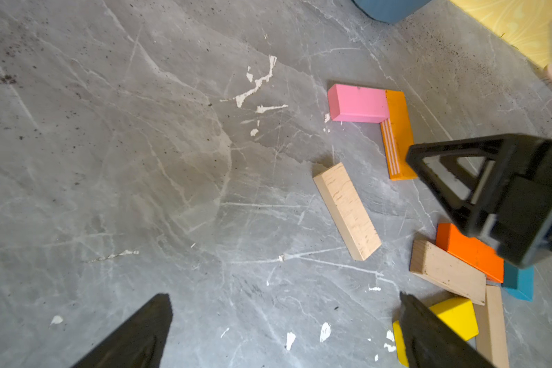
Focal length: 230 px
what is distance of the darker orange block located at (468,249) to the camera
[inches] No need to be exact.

Approximately 9 inches

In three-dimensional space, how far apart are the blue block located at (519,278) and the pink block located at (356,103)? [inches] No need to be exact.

Approximately 10 inches

